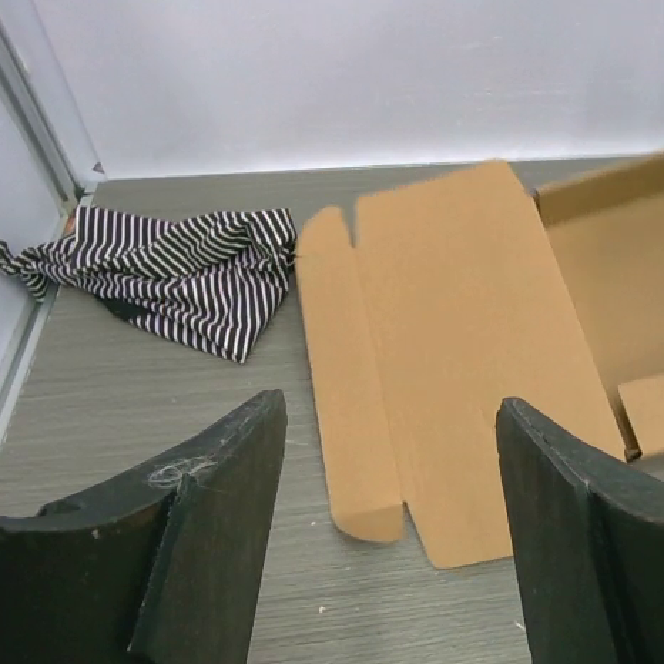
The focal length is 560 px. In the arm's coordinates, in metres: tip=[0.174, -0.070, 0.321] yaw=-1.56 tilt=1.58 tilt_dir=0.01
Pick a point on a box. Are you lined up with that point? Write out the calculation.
Box: pixel (616, 301)
Going straight down, the gripper lands at: (370, 646)
Error right in the image ≈ 0.224 m
Error up in the image ≈ 0.285 m
Image right, in the arm's axes = (cos(yaw), sin(yaw)) = (cos(-1.56), sin(-1.56)) = (0.011, -1.000)
Image up, in the arm's axes = (-sin(yaw), cos(yaw)) = (1.000, 0.011)
Move = error right × image right + error up × image up = 0.224 × (0.011, -1.000) + 0.285 × (1.000, 0.011) = (0.287, -0.221) m
Target = tip + move = (0.174, -0.070) + (0.287, -0.221) = (0.461, -0.291) m
Distance to move = √(0.287² + (-0.221)²) = 0.362 m
Lined up (within 0.02 m)? 0.362 ≥ 0.02, so no
